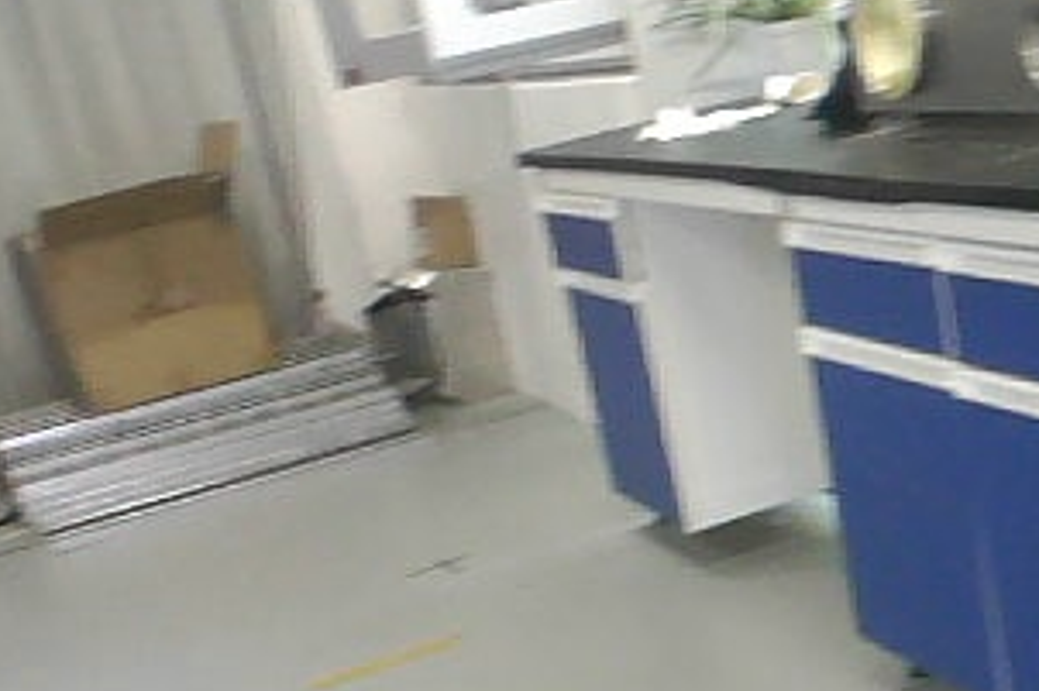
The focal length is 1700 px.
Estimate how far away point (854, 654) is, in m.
2.562
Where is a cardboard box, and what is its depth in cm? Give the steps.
Pixel: (142, 273)
Opposite edges: (130, 188), (184, 391)
Size in pixels = √((184 − 130)² + (391 − 188)²) = 210 px
Actual size ≈ 53.3 cm
Depth = focal length × actual size ÷ size in pixels = 1700 × 53.3 ÷ 210 = 431.5 cm
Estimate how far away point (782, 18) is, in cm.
313.8
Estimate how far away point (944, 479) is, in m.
2.081
